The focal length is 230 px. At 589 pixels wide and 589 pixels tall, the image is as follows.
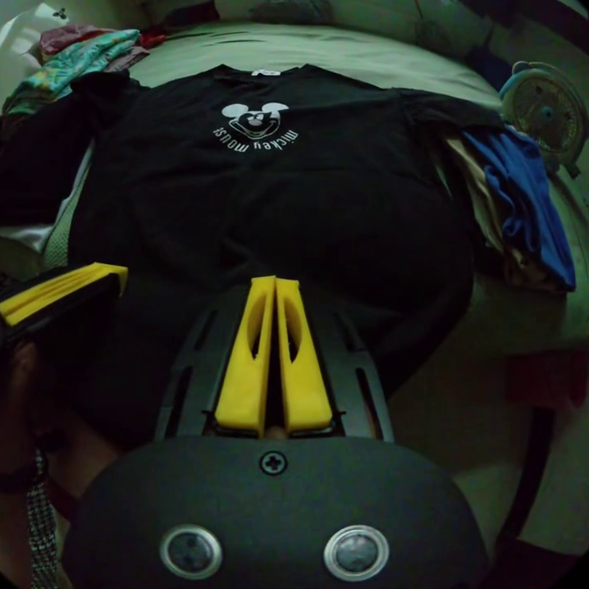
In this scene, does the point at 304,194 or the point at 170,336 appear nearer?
the point at 170,336

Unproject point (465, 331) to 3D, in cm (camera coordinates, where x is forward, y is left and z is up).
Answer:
(21.0, -18.6, -4.1)

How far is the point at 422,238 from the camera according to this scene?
23.0 cm

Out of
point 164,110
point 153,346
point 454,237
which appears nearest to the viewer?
point 153,346

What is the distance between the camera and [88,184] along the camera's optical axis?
0.249 m

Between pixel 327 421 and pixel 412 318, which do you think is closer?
pixel 327 421

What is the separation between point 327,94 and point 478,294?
0.387 meters

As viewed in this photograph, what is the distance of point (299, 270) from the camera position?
0.728 feet

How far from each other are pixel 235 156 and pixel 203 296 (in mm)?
190

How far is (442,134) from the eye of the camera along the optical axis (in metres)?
0.252

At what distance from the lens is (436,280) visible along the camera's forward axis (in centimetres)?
21.9

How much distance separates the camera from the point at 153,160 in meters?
0.257

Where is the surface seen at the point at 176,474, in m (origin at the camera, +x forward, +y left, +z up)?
(0.040, 0.027, -0.043)

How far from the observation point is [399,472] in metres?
0.043

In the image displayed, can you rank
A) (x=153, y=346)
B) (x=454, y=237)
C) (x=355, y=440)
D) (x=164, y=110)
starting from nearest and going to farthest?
(x=355, y=440), (x=153, y=346), (x=454, y=237), (x=164, y=110)

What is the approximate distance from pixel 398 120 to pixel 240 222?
1.008 feet

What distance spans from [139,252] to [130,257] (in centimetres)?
1.4

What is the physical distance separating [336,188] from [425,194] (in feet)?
0.381

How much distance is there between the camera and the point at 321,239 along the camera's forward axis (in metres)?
0.229

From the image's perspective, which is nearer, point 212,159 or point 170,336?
point 170,336

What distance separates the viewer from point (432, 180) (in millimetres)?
255

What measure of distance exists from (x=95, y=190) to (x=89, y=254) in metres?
0.113

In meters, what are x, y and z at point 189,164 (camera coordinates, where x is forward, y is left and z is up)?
(0.256, 0.138, 0.172)
